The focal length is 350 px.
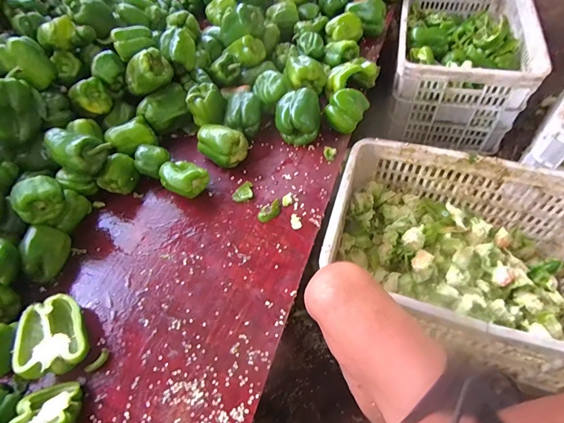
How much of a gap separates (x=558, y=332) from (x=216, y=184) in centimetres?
71.9

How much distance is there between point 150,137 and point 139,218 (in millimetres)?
172

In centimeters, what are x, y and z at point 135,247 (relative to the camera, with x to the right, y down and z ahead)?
(-27.5, 6.8, 64.6)

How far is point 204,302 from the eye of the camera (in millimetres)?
575

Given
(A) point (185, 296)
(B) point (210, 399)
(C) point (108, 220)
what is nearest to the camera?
(B) point (210, 399)

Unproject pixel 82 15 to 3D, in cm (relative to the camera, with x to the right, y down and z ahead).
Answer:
(-42.1, -41.4, 72.8)

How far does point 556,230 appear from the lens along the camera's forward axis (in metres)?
0.774

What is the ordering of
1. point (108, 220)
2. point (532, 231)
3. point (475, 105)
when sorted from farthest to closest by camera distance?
point (475, 105), point (532, 231), point (108, 220)

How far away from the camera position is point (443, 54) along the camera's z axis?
1004mm

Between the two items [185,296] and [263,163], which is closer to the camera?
[185,296]

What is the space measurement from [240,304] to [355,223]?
358mm

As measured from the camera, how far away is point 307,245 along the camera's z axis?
623 mm

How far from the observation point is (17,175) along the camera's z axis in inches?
26.48

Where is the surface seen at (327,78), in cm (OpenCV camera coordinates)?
(10.6, -30.8, 80.6)

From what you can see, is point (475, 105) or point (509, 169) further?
point (475, 105)

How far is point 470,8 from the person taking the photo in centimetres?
115.0

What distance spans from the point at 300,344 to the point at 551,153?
28.94 inches

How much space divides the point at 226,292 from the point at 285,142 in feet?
1.172

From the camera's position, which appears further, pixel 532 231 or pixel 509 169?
pixel 532 231

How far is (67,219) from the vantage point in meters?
0.649

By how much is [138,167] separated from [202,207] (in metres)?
0.150

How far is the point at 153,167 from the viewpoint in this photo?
685 mm

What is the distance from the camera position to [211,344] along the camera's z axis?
1.753 feet
